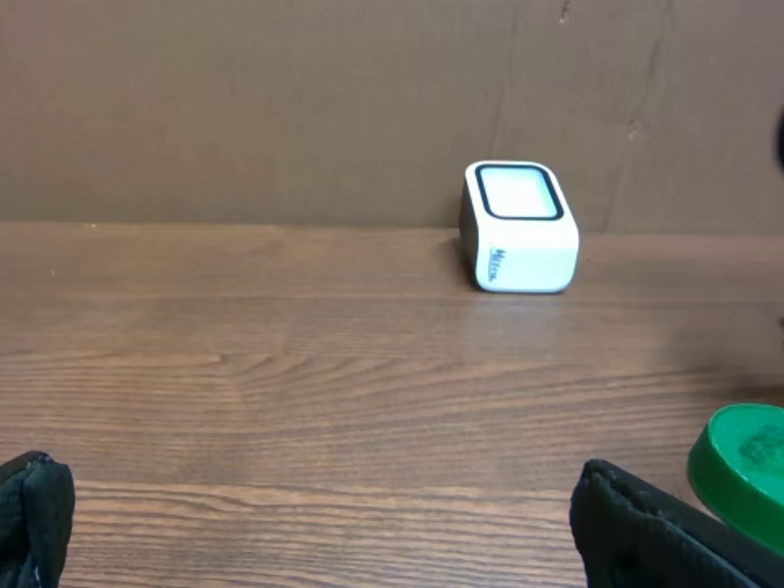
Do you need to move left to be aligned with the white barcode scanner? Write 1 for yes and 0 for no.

0

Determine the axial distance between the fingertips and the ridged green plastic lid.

about 9.2 cm

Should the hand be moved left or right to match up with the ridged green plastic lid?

right

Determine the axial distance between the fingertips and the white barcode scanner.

about 37.9 cm

